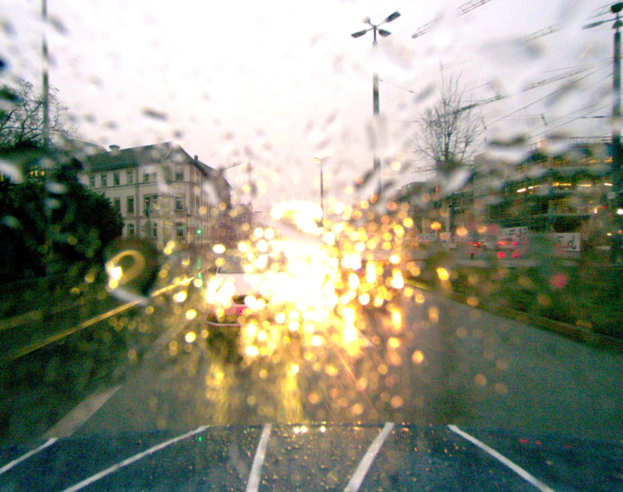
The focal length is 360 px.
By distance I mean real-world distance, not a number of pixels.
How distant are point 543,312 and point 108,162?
5732cm

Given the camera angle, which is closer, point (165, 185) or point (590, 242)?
point (165, 185)

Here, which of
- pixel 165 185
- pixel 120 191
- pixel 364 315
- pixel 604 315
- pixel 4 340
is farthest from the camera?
pixel 120 191

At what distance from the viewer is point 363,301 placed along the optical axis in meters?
11.7

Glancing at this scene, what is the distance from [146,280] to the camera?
12284mm

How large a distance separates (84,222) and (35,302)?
175 inches

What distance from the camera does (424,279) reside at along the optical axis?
13400mm

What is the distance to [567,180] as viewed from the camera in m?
74.0

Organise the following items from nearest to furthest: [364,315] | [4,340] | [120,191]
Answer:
[4,340]
[364,315]
[120,191]

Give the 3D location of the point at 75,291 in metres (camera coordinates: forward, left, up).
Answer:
(7.81, 5.56, -1.06)

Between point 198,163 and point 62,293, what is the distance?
42.5 meters

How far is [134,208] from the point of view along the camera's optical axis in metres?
47.3

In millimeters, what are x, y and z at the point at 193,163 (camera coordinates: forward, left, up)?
(46449, 16120, 11135)

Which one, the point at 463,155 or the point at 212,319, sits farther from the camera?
the point at 463,155

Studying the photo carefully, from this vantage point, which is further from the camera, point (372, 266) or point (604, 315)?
point (372, 266)

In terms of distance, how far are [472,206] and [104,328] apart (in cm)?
8662

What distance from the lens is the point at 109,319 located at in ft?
24.6

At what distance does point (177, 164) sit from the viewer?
4531cm

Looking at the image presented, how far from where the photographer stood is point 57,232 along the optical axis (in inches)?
383

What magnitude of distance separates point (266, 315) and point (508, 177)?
78.3m

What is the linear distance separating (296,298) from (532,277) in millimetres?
10491

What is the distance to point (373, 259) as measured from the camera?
463 inches

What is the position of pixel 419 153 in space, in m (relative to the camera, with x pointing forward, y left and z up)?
(13.63, -3.80, 3.37)
